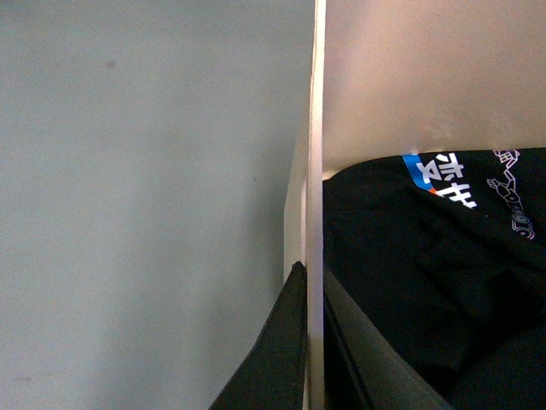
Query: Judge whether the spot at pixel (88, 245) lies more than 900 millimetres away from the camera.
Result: No.
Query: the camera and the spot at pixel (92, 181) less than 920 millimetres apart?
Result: Yes.
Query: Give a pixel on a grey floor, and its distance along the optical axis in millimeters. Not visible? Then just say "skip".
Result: (146, 171), 440 millimetres
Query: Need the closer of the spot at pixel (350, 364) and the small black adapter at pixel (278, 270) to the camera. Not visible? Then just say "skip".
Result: skip
